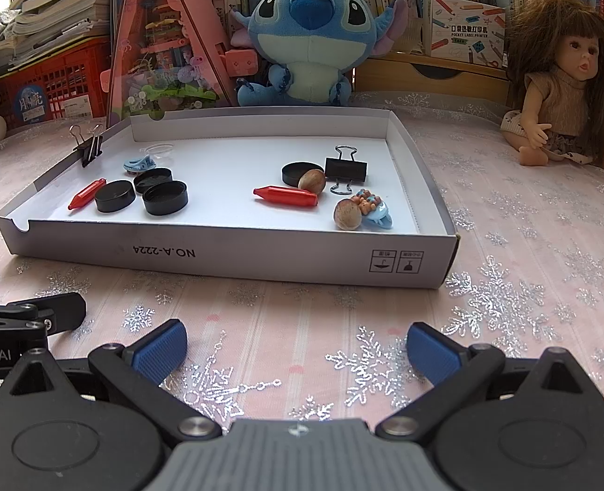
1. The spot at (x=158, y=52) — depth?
35.3 centimetres
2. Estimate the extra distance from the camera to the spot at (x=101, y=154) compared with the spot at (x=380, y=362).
16.1 centimetres
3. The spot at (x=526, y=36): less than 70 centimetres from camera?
Yep
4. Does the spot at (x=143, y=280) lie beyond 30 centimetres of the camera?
Nope
